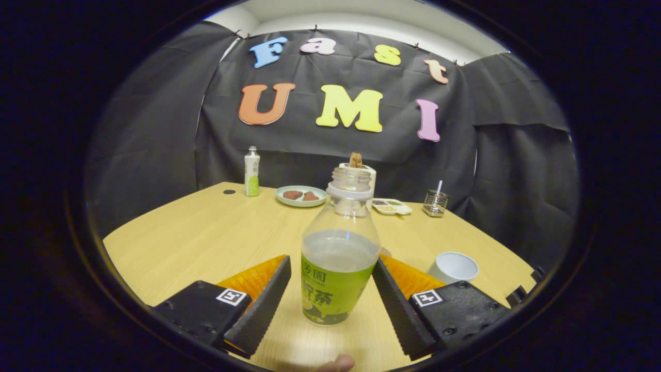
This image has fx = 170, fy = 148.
Between the white cup located at (453, 267) and the small tray located at (392, 206), the lens is nearest to the white cup.
Along the camera's viewing axis, the table located at (206, 232) is ten inches out.
In camera coordinates, the small dark round disc located at (229, 191) has a depth of twenty-three inches.
Along the depth axis, point (421, 77) lies beyond the round plate located at (301, 196) by four inches.
A straight line from the white cup located at (453, 267) to the bottle located at (338, 258) would be eight inches long.
